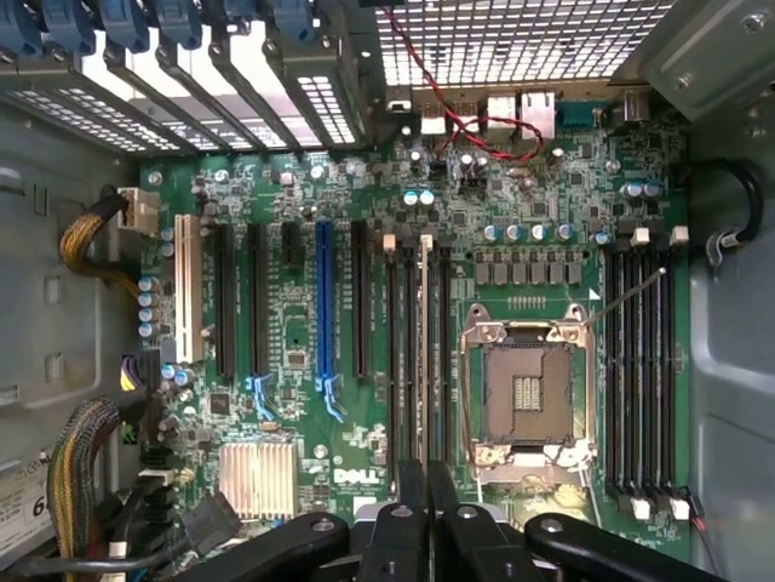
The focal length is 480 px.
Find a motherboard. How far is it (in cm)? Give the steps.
Location: (354, 314)
Edges: (144, 342), (688, 340)
Apparent size = √((688 − 144)² + (342 − 340)²) = 544 px
Actual size ≈ 32.1 cm
Depth = focal length × actual size ÷ apparent size = 480 × 32.1 ÷ 544 = 28.3 cm
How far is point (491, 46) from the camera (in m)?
0.203
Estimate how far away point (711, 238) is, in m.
0.249
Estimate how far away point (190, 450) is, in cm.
29.1
